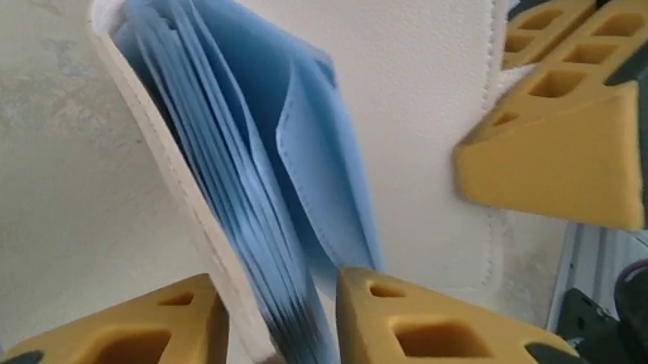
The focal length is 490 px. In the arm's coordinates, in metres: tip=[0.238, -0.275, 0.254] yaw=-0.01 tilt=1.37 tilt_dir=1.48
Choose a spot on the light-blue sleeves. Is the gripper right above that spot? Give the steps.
Light-blue sleeves: at (241, 190)
Where the gripper would land: (278, 290)
Gap right in the picture ≈ -0.016 m
Gap up in the picture ≈ 0.000 m
Picture right, in the arm's axes = (cos(yaw), sin(yaw)) = (cos(-0.01), sin(-0.01)) = (1.000, -0.010)
Picture up, in the arm's axes = (-sin(yaw), cos(yaw)) = (0.010, 1.000)
Move = gap right × picture right + gap up × picture up = -0.016 × (1.000, -0.010) + 0.000 × (0.010, 1.000) = (-0.016, 0.000) m
Target = tip + move = (0.238, -0.275) + (-0.016, 0.000) = (0.222, -0.275) m
Length of the move = √((-0.016)² + 0.000²) = 0.016 m
Lined up (within 0.02 m)? 0.016 < 0.02, so yes
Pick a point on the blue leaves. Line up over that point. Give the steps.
Blue leaves: at (254, 139)
Where the gripper would land: (278, 290)
Gap right in the picture ≈ -0.016 m
Gap up in the picture ≈ 0.006 m
Picture right, in the arm's axes = (cos(yaw), sin(yaw)) = (cos(-0.01), sin(-0.01)) = (1.000, -0.010)
Picture up, in the arm's axes = (-sin(yaw), cos(yaw)) = (0.010, 1.000)
Move = gap right × picture right + gap up × picture up = -0.016 × (1.000, -0.010) + 0.006 × (0.010, 1.000) = (-0.016, 0.006) m
Target = tip + move = (0.238, -0.275) + (-0.016, 0.006) = (0.222, -0.269) m
Length of the move = √((-0.016)² + 0.006²) = 0.017 m
Already lined up (within 0.02 m)? 0.017 < 0.02, so yes
